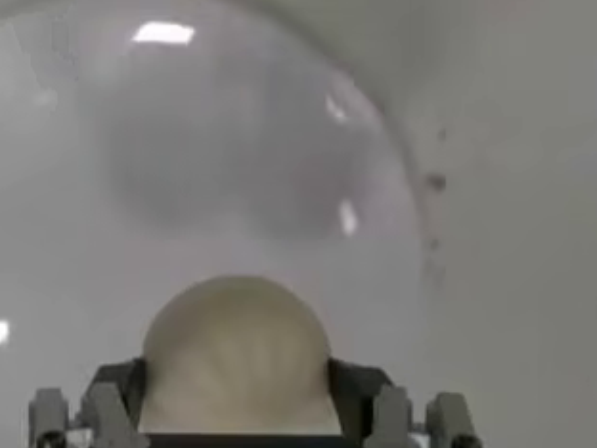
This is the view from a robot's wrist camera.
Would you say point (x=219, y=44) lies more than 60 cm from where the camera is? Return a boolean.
False
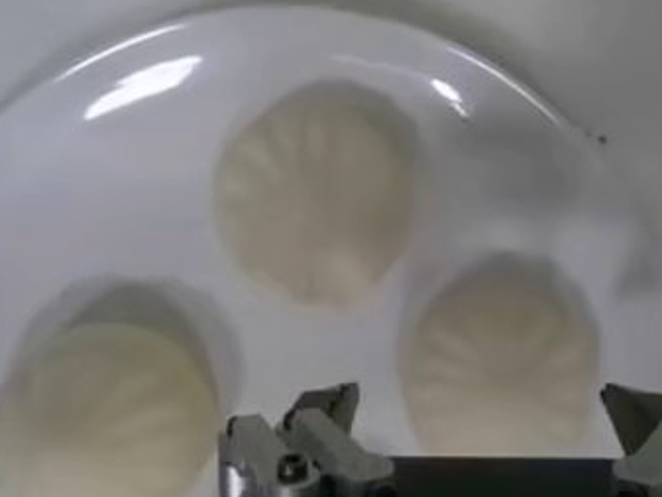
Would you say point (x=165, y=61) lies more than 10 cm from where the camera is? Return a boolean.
True
